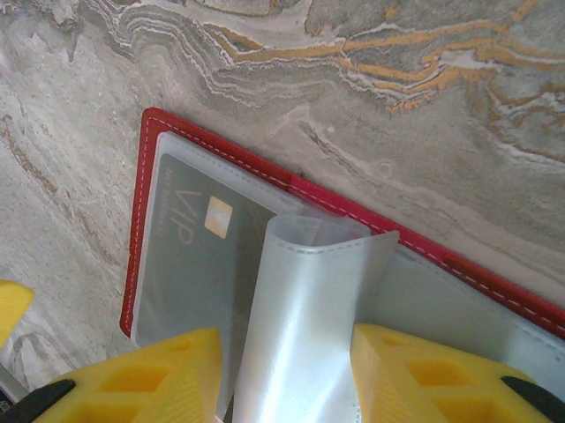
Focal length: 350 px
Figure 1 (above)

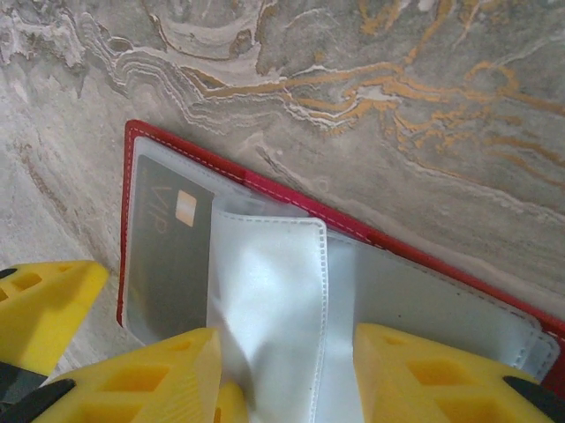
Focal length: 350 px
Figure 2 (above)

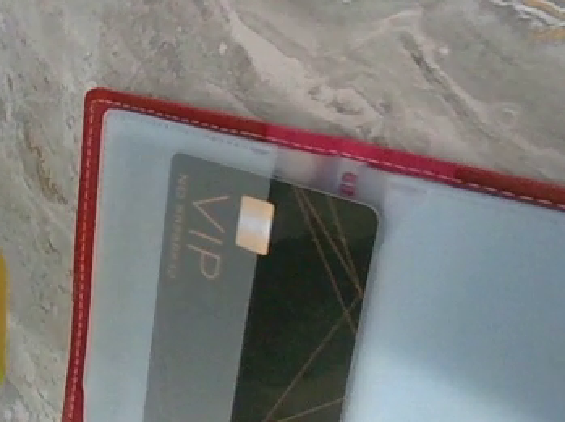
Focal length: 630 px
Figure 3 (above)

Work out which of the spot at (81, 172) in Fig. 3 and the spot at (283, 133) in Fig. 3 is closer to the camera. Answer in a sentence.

The spot at (283, 133) in Fig. 3 is in front.

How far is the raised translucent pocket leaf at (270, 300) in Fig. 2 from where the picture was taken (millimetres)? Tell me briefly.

Around 100 mm.

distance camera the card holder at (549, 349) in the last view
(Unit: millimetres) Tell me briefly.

Looks like 108 mm.

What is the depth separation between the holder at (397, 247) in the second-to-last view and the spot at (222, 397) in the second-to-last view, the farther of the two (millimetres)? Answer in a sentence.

Depth difference is 28 mm.

